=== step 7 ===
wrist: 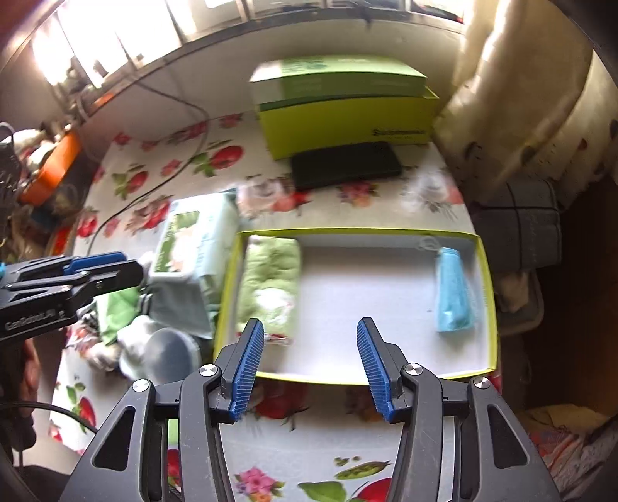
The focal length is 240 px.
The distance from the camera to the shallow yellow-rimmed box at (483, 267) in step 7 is 213 mm.
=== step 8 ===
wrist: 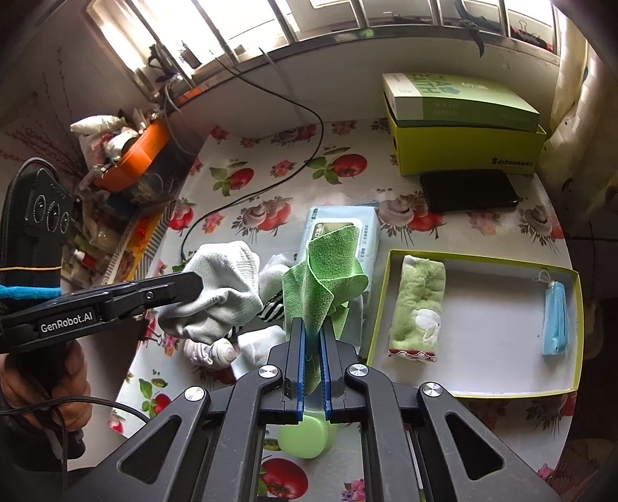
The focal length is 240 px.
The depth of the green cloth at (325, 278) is 116 mm.
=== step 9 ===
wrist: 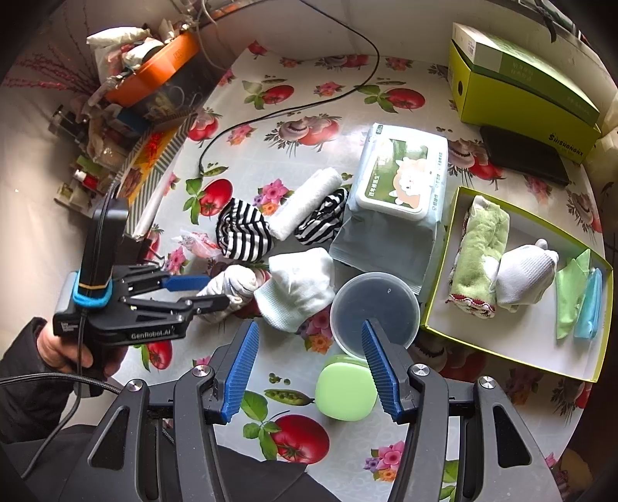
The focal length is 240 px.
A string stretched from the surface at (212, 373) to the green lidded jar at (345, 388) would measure 122 mm.
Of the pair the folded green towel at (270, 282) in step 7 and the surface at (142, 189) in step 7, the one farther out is the surface at (142, 189) in step 7.
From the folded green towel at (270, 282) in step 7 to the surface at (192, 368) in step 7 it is 118 mm.
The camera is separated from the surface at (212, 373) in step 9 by 75 mm.
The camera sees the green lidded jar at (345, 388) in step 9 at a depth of 162 mm.
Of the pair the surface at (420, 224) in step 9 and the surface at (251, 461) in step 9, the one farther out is the surface at (251, 461) in step 9.
